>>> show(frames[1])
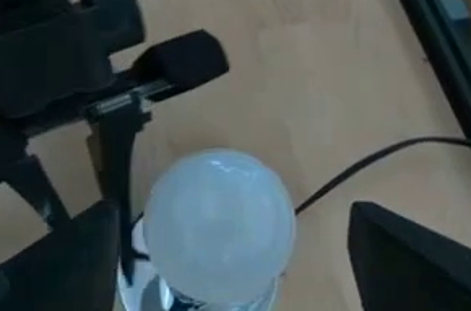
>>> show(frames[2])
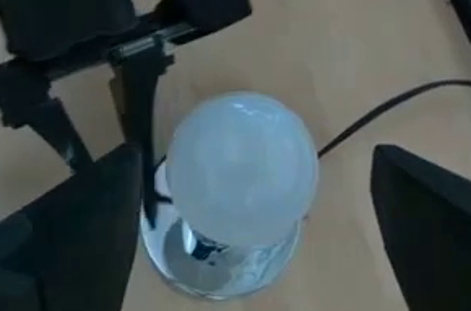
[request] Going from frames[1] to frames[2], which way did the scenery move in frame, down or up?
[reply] up
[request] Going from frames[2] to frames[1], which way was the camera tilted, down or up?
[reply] up
